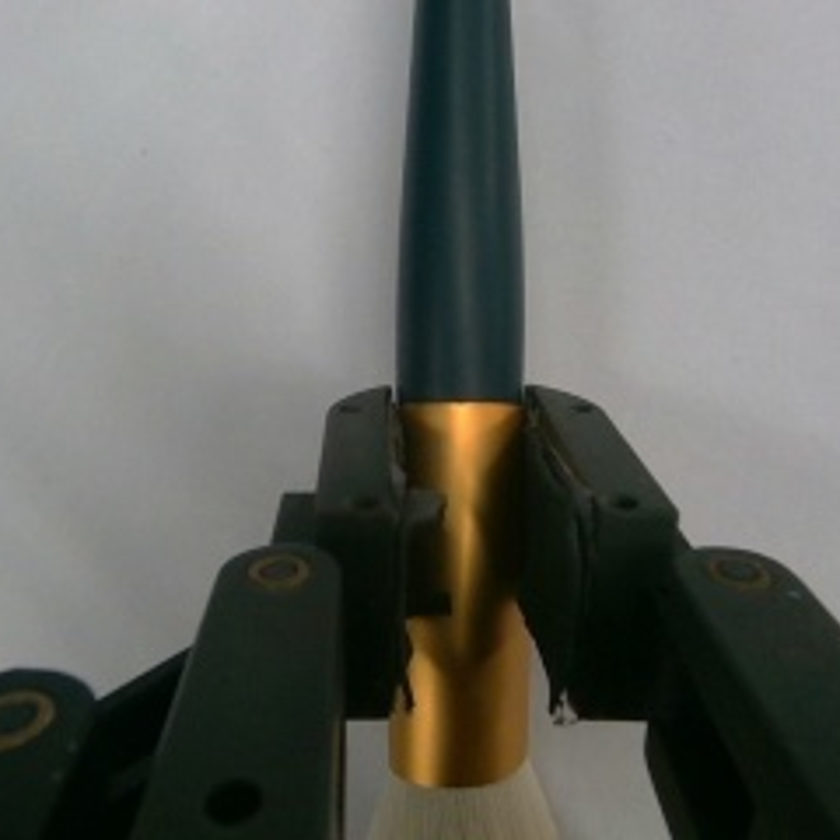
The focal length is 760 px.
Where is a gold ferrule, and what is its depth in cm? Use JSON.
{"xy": [456, 740], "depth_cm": 9.2}
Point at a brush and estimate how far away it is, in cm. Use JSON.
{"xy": [463, 792], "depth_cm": 9.2}
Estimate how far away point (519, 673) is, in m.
0.09
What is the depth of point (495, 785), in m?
0.09
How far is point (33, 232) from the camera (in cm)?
13.3
